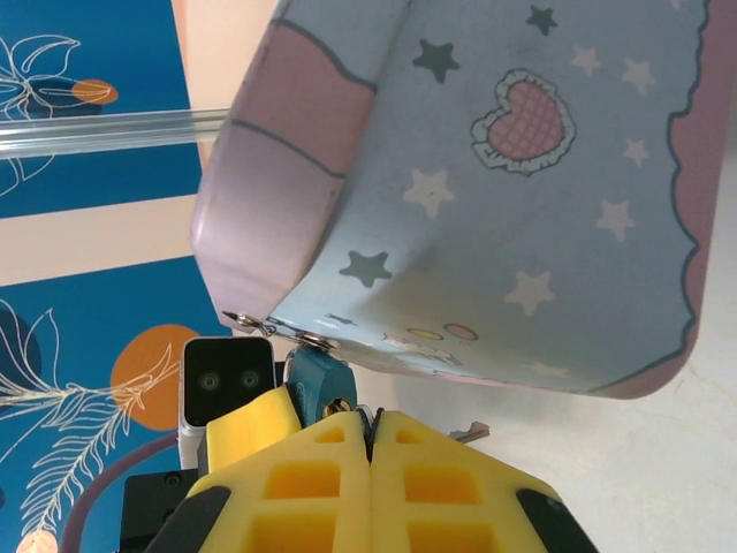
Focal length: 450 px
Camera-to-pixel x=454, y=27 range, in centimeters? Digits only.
6.8
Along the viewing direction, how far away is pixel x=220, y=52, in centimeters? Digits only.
65.7
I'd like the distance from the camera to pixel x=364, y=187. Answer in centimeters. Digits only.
6.6
